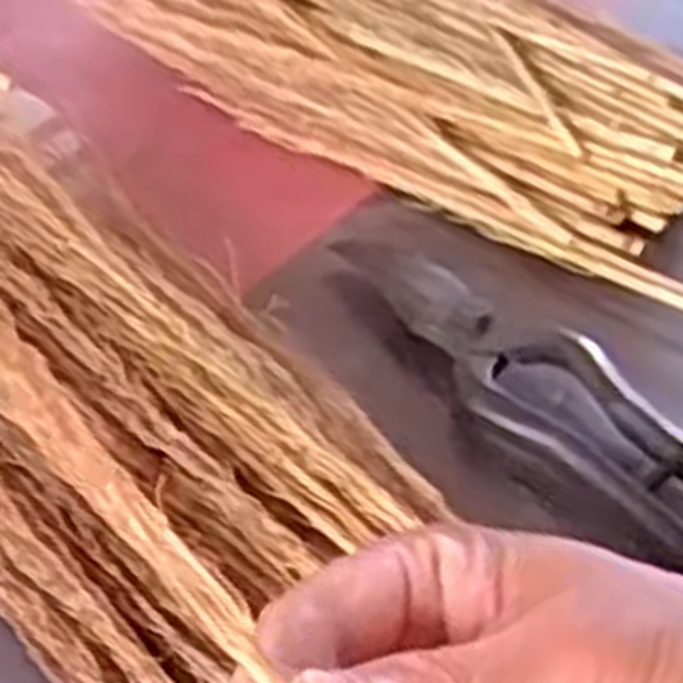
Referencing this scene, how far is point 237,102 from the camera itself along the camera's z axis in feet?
1.83

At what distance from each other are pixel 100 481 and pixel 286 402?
0.186 ft

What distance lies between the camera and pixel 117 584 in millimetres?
371

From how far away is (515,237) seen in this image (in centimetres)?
50.4

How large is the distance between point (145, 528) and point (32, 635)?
4.0cm

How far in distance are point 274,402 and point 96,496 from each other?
57 millimetres

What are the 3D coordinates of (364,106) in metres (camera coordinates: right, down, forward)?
(0.009, -0.087, 0.529)

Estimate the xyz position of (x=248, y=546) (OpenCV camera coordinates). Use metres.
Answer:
(-0.025, 0.055, 0.375)

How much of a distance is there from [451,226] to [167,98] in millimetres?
149

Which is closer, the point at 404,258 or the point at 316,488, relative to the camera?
the point at 316,488

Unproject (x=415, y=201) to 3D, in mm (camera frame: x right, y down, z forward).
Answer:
(28, -52, 527)

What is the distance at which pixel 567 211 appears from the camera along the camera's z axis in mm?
506

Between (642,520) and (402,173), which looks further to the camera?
(402,173)

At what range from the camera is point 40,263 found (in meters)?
0.44

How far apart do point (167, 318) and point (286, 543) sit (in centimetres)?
8.9

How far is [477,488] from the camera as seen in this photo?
0.44 meters

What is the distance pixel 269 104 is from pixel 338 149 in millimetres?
34

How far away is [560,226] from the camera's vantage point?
0.50m

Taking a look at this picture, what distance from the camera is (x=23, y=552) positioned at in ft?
1.24

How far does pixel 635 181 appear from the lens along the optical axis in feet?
1.65
